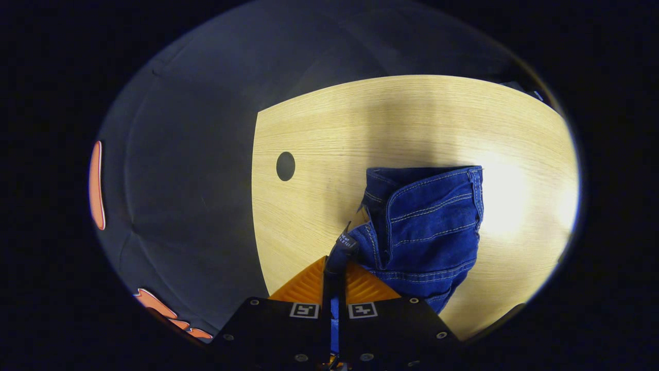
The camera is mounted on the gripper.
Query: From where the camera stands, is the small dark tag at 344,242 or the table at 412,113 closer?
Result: small dark tag
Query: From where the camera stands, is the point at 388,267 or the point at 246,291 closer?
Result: point at 388,267
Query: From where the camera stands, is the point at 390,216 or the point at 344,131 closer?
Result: point at 390,216
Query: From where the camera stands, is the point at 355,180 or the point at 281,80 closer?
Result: point at 355,180
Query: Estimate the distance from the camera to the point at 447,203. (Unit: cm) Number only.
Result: 13
